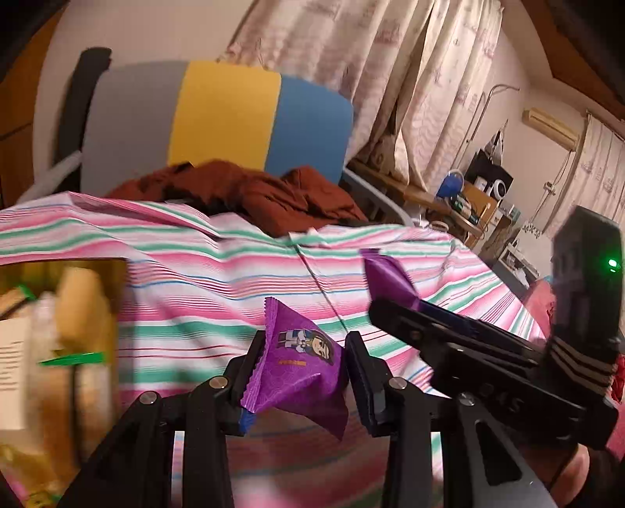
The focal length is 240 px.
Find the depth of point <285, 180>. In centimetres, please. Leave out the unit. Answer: 69.8
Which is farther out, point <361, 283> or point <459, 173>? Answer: point <459, 173>
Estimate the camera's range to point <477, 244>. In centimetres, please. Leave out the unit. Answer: 191.3
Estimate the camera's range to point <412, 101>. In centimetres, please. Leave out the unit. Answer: 98.5
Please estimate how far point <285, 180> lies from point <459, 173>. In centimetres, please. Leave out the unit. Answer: 184.0
